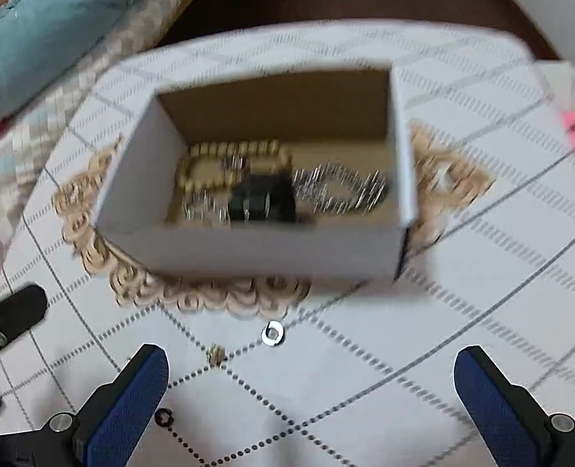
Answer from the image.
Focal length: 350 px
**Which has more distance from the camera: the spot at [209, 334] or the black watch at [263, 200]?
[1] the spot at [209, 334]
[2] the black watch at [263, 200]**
1

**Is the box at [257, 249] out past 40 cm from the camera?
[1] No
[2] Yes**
1

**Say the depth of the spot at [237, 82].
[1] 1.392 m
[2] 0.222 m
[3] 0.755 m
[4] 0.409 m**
2

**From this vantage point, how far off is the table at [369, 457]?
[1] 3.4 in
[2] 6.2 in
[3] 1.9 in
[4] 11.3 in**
2

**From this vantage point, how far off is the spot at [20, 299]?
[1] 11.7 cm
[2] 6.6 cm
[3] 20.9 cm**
1

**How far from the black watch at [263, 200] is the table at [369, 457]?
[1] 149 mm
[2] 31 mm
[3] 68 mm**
1

